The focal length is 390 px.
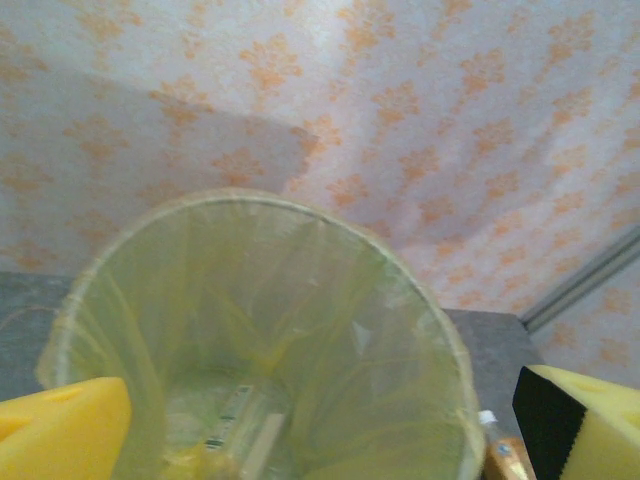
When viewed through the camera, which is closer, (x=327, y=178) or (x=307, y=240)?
(x=307, y=240)

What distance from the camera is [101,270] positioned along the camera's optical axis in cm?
22.9

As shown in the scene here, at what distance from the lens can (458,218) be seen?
58.1cm

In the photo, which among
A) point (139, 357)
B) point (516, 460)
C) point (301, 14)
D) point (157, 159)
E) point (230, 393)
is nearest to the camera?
point (139, 357)

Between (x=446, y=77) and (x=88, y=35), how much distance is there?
33.8 centimetres

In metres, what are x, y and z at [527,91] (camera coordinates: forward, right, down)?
(0.442, 0.241, -0.169)

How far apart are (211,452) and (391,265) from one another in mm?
265

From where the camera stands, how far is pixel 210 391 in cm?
47.5

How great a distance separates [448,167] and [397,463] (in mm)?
356

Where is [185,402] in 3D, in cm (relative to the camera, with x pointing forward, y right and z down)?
(45.8, -15.2, 18.9)

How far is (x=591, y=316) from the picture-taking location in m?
0.76

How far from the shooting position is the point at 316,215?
0.34 metres

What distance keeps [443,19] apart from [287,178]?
22.8 cm

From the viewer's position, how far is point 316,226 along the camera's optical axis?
0.35 meters

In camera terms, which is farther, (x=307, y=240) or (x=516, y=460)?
(x=516, y=460)

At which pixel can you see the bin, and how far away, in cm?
(299, 209), 34.1 cm

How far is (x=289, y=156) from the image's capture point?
0.45 metres

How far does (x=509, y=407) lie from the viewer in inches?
25.75

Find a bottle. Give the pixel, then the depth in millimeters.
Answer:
(240, 425), 424 millimeters
